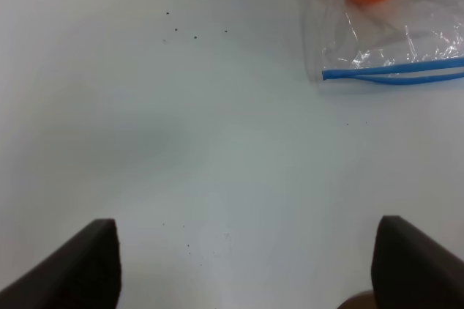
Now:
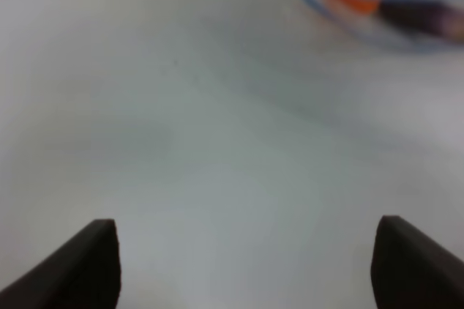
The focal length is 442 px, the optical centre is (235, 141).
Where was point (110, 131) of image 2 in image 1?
[115, 94]
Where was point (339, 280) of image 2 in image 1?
[367, 224]
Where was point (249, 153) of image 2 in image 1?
[261, 105]
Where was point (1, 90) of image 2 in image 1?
[0, 63]
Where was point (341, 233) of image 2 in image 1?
[366, 178]
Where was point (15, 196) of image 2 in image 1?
[23, 167]
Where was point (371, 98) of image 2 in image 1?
[388, 37]
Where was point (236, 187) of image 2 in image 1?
[251, 140]
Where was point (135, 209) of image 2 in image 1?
[147, 170]
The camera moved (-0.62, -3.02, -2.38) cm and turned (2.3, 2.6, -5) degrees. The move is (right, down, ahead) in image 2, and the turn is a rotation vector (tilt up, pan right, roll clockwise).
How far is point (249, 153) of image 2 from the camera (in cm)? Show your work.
Same point in image 1: (261, 105)
Lens distortion: small
With the camera's turn undone = (261, 105) rotated by (-2.3, -2.6, 5) degrees = (243, 124)
Shift in y = 124 - 153 = -29 px
Pixels from centre = 124 - 141 = -17 px
Depth = (focal length * move down - pixels from centre * move ahead) / shift = (442 * (-3.02) - (-17) * (-2.38)) / (-29) = (-1334.84 - 40.46) / (-29) = -1375.3 / (-29) = 47.4 cm
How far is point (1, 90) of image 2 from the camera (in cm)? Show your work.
Same point in image 1: (0, 63)
Lens distortion: small
With the camera's turn undone = (0, 63) rotated by (-2.3, -2.6, 5) degrees = (-17, 58)
Shift in y = 58 - 90 = -32 px
Pixels from centre = 58 - 141 = -83 px
Depth = (focal length * move down - pixels from centre * move ahead) / shift = (442 * (-3.02) - (-83) * (-2.38)) / (-32) = (-1334.84 - 197.54) / (-32) = -1532.38 / (-32) = 47.9 cm
